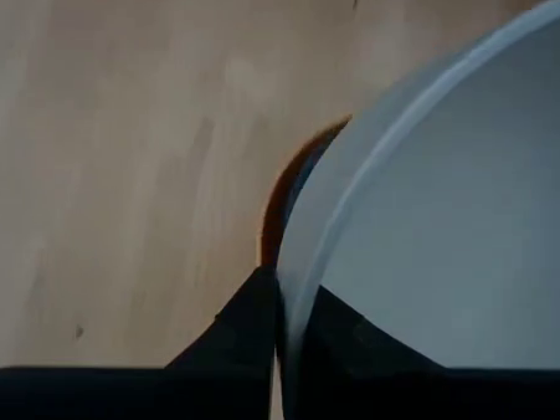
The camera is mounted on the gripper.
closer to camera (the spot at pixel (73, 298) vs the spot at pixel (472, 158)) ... the spot at pixel (472, 158)
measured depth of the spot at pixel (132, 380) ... 3 cm
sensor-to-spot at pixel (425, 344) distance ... 14 cm
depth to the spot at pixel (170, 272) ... 26 cm
